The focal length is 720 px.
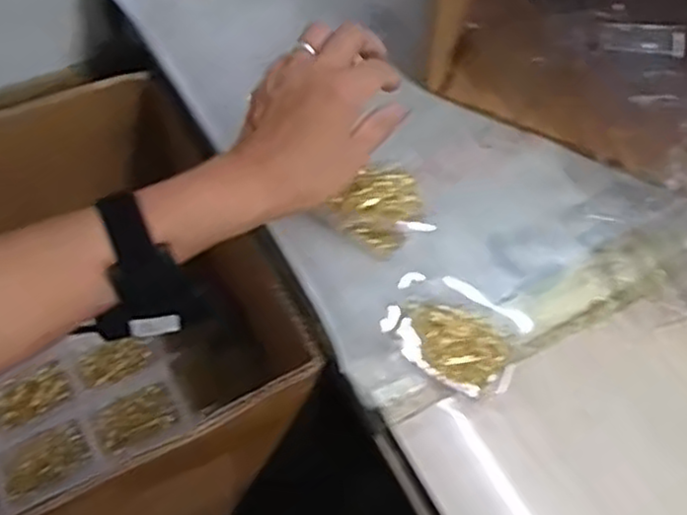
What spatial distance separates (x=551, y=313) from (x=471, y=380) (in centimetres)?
8.2

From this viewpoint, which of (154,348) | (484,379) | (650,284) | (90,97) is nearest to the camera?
(484,379)

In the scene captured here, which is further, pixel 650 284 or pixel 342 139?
pixel 650 284

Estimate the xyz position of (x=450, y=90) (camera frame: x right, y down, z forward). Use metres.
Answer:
(0.088, -0.138, 0.594)

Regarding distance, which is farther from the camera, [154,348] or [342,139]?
[154,348]

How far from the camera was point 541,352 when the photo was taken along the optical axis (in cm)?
47.9

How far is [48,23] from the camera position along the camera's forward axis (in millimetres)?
681

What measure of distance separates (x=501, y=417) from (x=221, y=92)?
0.36 meters

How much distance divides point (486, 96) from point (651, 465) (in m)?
0.31

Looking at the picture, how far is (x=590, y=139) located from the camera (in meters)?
0.59

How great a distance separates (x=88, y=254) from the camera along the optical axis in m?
0.38

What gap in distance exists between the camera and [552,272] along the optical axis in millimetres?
513

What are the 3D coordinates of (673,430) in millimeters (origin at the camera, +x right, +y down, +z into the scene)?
(210, 110, 459)

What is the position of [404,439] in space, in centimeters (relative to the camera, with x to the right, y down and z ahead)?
(3.8, 11.3, 44.8)

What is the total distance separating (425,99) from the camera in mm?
581

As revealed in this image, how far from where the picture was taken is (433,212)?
1.695 ft

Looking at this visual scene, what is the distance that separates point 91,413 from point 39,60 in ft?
1.14

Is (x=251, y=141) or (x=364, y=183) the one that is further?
(x=364, y=183)

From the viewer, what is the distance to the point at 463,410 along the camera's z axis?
1.491ft

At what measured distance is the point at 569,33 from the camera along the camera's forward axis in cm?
54.8

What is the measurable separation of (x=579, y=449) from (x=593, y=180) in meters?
0.22

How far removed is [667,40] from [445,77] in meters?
0.17

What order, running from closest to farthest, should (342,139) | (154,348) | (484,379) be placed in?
1. (342,139)
2. (484,379)
3. (154,348)
